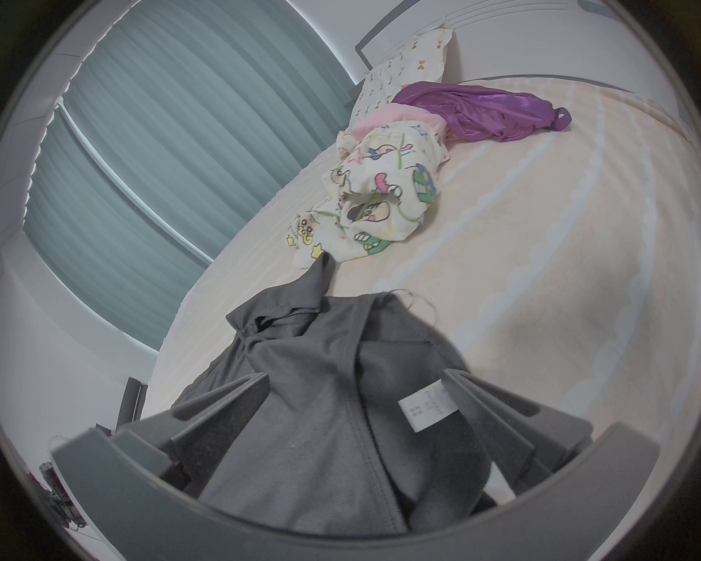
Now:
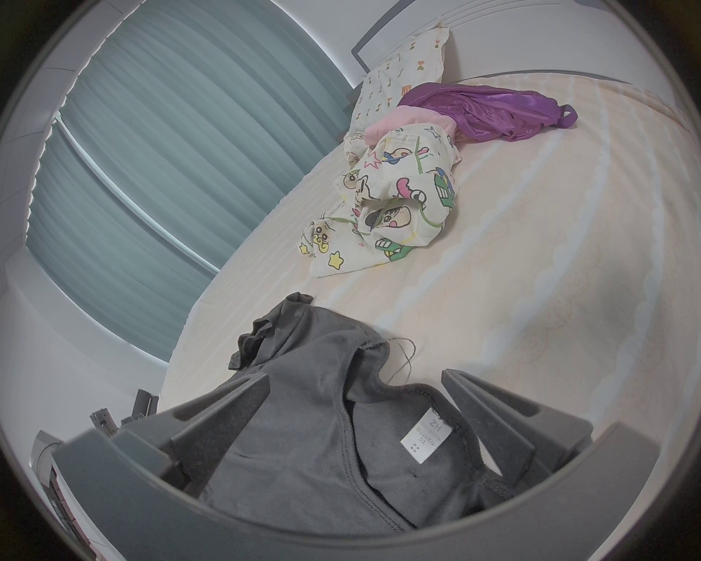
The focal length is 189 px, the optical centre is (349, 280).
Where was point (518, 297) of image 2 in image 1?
[489, 293]
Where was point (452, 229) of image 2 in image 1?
[431, 225]
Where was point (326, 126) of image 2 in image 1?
[326, 122]
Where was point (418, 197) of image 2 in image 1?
[394, 192]
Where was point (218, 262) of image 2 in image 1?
[212, 253]
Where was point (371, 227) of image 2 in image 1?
[352, 221]
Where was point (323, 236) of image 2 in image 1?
[308, 228]
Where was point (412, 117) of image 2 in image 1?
[400, 114]
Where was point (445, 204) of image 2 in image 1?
[422, 200]
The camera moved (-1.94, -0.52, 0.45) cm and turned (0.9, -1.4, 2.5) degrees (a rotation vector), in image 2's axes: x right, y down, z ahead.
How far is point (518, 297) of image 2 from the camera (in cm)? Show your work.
Match in image 1: (489, 293)
Lens distortion: too large to triangulate
Estimated depth ≈ 10.4 cm
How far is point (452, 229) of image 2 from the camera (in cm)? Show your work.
Match in image 1: (431, 225)
Lens distortion: too large to triangulate
Estimated depth ≈ 17.2 cm
